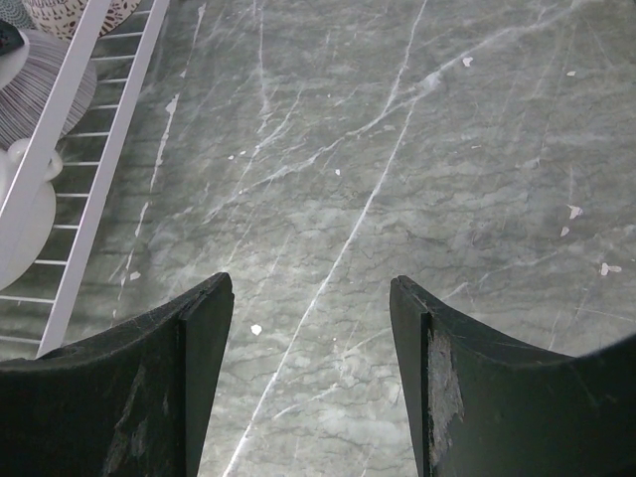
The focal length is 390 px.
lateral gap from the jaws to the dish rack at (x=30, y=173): Left by 17 centimetres.
